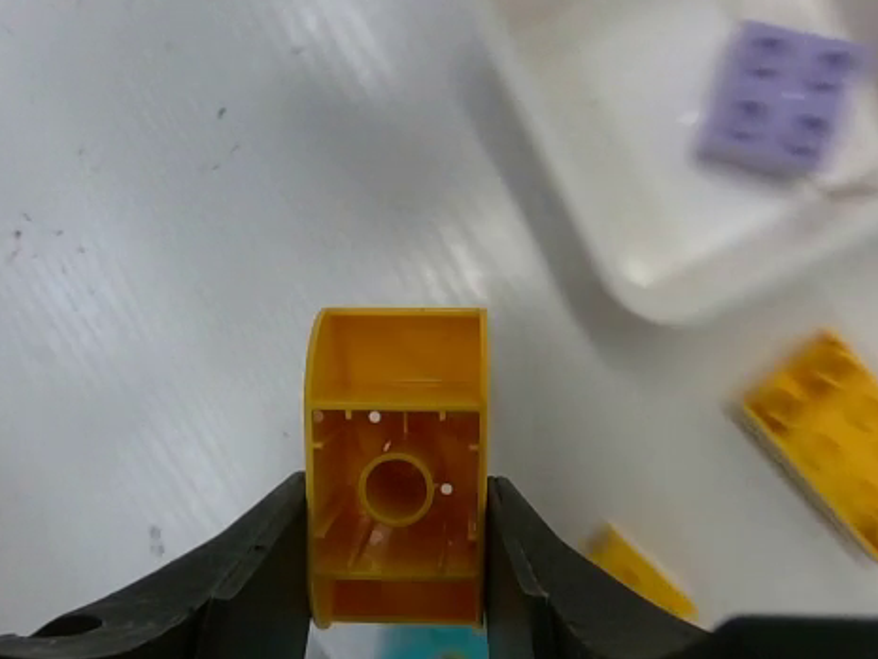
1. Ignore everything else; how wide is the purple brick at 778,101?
About 3.3 cm, judging by the image.
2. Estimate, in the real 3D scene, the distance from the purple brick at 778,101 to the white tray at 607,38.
They're about 5.1 cm apart.
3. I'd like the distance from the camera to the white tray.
20.9 cm.
